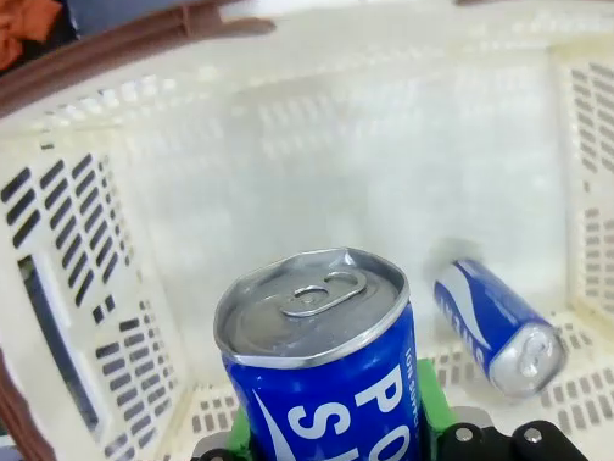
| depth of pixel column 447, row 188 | 34.4 centimetres |
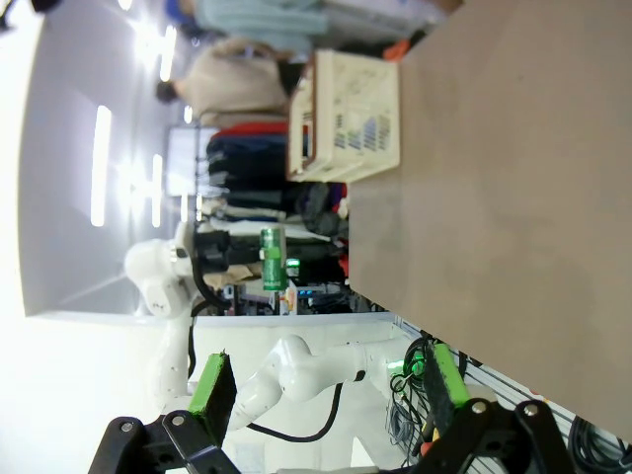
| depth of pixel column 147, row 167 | 327.4 centimetres |
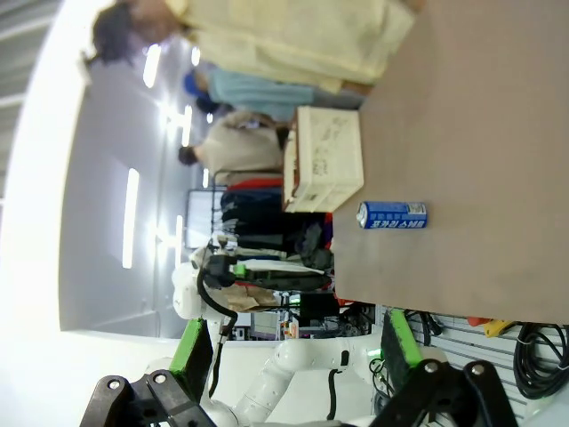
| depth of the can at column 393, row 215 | 57.6 centimetres |
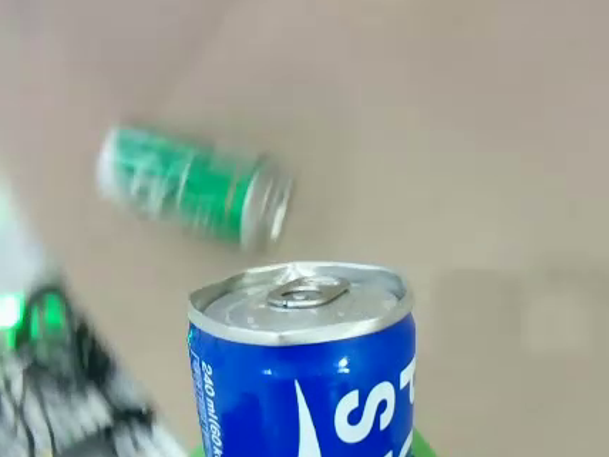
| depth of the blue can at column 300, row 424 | 9.1 centimetres |
